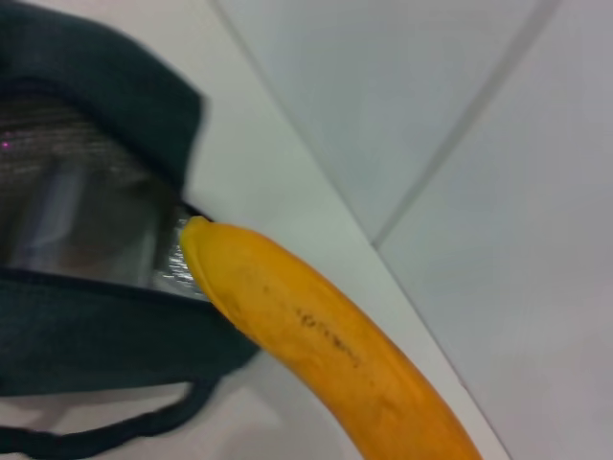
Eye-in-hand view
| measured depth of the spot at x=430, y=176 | 44 cm |
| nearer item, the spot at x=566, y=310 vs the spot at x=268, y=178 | the spot at x=566, y=310 |
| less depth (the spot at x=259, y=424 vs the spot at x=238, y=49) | the spot at x=259, y=424 |
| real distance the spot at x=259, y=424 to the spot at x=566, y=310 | 21 cm |
